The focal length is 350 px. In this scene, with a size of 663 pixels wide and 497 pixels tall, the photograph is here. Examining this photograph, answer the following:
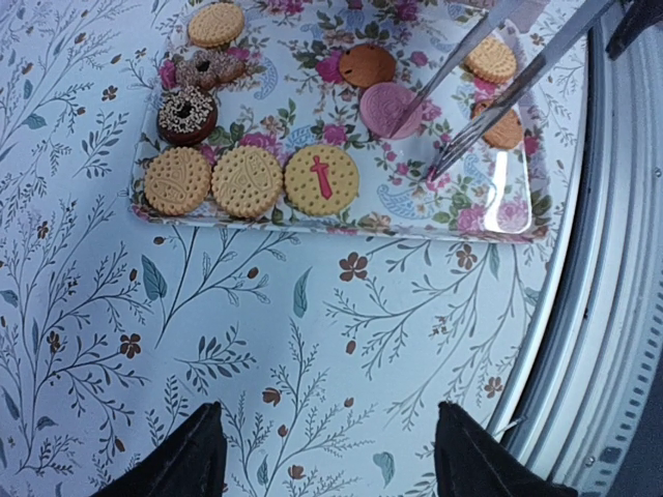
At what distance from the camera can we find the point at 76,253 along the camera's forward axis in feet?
0.73

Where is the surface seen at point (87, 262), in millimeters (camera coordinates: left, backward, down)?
(179, -221, 14)

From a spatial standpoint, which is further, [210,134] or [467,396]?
[210,134]

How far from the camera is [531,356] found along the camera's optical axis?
0.22 meters

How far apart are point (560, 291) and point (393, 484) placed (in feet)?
0.63

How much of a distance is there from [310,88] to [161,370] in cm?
22.4

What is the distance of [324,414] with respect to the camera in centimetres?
20.8

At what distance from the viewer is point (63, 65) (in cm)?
25.0

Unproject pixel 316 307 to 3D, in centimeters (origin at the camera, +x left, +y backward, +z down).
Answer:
(0.8, -22.0, 4.0)

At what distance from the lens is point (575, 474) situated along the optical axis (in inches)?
7.78

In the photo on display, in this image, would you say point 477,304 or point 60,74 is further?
point 60,74

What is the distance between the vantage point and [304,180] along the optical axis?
222 mm

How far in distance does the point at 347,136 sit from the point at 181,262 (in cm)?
14.1

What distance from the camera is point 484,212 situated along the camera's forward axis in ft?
0.75

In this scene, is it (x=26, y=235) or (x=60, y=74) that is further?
(x=60, y=74)

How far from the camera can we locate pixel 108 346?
8.32 inches

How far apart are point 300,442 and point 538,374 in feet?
0.59

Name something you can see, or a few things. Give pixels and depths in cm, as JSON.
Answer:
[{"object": "pink cookie", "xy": [388, 107], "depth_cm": 23.6}, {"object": "cookies", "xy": [247, 180], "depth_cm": 21.8}, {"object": "flowery tray", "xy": [414, 223], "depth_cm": 22.7}]
